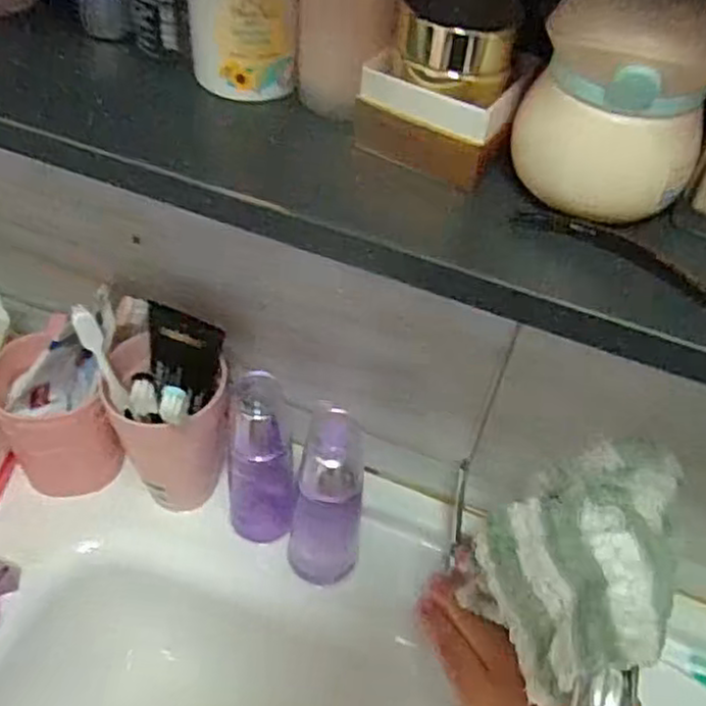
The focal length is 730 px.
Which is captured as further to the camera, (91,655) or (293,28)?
(91,655)

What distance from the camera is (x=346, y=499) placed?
1.518 ft

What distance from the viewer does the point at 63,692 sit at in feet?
1.701

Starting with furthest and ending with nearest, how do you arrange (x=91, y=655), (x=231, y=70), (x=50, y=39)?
(x=91, y=655) > (x=50, y=39) > (x=231, y=70)

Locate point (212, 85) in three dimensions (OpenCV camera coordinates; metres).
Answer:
(-0.059, -0.112, 0.306)

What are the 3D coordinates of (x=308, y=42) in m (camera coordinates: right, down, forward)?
(-0.018, -0.124, 0.292)

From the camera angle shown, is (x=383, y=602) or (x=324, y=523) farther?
(x=383, y=602)

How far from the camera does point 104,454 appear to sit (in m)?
0.551

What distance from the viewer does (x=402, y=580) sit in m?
0.574

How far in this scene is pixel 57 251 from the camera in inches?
22.59

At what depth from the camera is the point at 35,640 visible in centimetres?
51.5

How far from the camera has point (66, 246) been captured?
0.570m

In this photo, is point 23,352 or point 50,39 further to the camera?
point 23,352

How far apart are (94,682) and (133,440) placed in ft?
0.608

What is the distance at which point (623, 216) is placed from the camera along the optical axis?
0.262m

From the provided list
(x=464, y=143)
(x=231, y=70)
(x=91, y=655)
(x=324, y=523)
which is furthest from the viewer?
(x=91, y=655)

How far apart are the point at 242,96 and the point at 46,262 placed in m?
0.344

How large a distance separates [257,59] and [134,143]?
82 mm

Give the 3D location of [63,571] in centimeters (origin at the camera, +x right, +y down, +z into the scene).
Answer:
(-21.2, 16.1, 53.6)

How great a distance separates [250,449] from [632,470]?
0.251 m

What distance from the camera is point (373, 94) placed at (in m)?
0.274

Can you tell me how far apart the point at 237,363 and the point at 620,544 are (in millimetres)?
291

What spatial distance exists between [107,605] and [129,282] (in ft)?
0.803
